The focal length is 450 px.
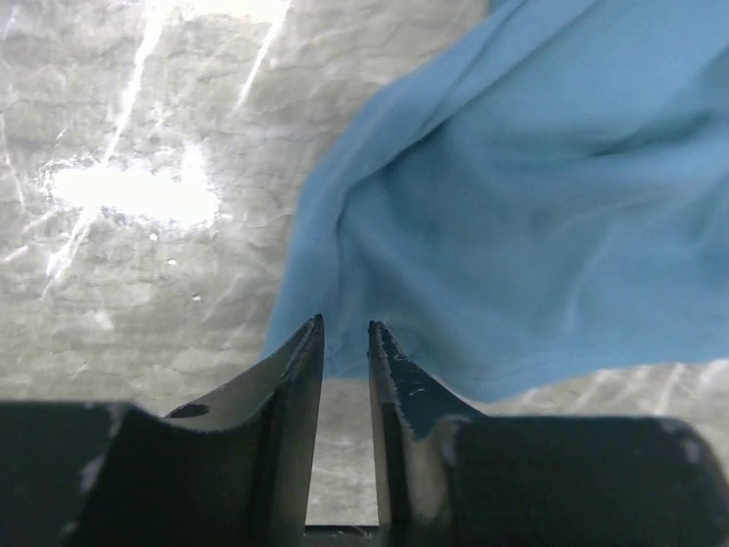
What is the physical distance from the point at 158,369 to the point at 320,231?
8.5 centimetres

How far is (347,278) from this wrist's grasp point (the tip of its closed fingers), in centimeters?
2.5

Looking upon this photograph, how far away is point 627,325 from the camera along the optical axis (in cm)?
19.3

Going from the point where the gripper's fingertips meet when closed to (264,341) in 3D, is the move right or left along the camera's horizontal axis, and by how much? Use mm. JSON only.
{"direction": "left", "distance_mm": 33}

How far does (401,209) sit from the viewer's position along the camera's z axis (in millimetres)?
163

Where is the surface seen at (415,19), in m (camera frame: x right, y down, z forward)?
(0.017, -0.082, 0.142)

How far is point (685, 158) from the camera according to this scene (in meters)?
0.160

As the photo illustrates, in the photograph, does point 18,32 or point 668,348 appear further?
point 668,348

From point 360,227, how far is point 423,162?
32 mm

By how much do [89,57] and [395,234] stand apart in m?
0.111

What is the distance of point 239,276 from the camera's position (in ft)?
0.540

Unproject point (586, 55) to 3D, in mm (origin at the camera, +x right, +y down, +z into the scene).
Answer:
(75, -75, 149)

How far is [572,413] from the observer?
221mm

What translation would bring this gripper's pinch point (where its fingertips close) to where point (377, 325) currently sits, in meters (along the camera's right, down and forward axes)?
(0.011, -0.001, 0.002)

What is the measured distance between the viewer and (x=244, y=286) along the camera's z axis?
6.56 inches

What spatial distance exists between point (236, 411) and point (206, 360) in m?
0.110

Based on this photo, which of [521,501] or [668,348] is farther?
[668,348]

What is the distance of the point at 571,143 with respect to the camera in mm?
159

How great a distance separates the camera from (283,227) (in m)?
0.160

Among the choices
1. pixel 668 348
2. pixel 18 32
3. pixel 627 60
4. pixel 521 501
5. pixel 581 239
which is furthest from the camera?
pixel 668 348

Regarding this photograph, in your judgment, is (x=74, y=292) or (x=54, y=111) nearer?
(x=54, y=111)

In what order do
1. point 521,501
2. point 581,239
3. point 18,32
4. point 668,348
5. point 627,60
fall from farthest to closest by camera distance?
point 668,348 > point 581,239 > point 627,60 > point 18,32 > point 521,501

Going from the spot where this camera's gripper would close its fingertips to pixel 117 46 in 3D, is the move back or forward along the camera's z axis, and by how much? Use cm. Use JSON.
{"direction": "back", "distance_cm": 1.8}

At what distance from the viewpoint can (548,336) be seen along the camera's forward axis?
0.621 ft

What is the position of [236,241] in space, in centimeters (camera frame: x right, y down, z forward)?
(-4.5, -1.3, 16.0)

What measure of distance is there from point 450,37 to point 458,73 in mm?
14

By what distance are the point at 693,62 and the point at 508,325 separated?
11.4 cm
